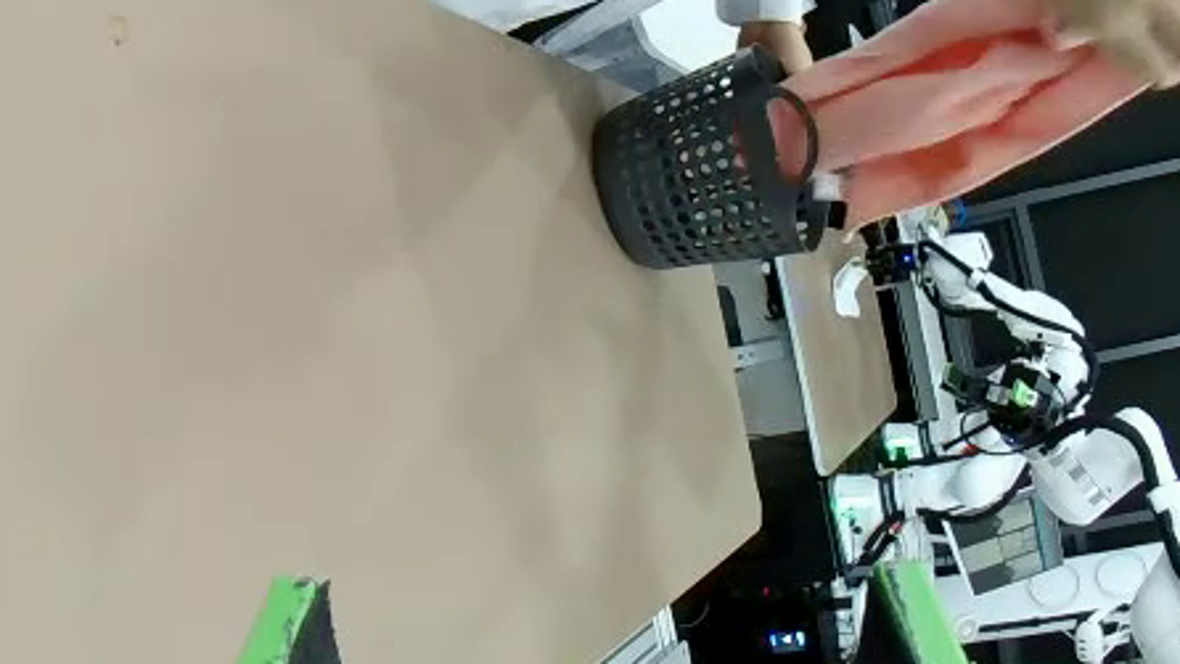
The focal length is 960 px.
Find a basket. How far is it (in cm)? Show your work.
Pixel: (691, 181)
Edge pixels: (680, 81), (738, 257)
Span in pixels = √((738 − 680)² + (257 − 81)²) = 185 px
Actual span ≈ 19.5 cm
Depth = focal length × actual span / span in pixels = 960 × 19.5 / 185 = 101.2 cm
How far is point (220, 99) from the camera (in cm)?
54.8
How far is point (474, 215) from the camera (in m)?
0.790
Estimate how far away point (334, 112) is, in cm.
64.6
